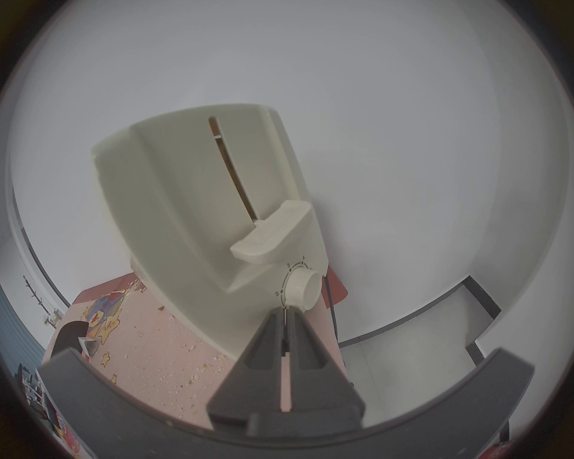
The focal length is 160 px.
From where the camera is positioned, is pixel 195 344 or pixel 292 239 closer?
pixel 292 239

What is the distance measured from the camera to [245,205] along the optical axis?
0.081 meters

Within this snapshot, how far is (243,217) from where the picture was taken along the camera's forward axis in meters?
0.077

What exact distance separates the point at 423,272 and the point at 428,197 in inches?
12.38

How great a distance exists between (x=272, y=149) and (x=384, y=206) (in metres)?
0.310

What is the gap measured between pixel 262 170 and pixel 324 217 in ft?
0.814

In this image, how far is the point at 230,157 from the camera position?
7.1 cm

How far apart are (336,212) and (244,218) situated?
0.266m

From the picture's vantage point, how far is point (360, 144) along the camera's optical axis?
243 mm

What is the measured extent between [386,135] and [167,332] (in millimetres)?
462

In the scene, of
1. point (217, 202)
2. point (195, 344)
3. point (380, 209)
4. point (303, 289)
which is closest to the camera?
point (217, 202)

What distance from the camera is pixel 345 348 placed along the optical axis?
680mm

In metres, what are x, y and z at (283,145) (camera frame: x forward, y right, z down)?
(0.094, -0.002, -0.055)

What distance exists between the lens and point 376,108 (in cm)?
20.8

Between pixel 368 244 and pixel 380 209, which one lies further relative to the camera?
pixel 368 244

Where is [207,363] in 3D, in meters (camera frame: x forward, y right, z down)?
(0.103, -0.072, 0.121)

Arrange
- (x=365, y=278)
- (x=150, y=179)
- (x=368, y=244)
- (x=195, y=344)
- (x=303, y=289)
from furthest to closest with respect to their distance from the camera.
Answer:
(x=365, y=278) > (x=368, y=244) > (x=195, y=344) > (x=303, y=289) > (x=150, y=179)

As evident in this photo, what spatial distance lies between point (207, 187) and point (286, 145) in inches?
2.41

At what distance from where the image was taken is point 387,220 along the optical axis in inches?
12.81

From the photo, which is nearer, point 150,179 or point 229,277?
point 150,179

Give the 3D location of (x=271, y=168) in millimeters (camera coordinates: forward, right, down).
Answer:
(93, -9, -39)

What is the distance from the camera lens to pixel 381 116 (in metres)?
0.215

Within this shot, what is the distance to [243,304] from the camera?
2.93 inches
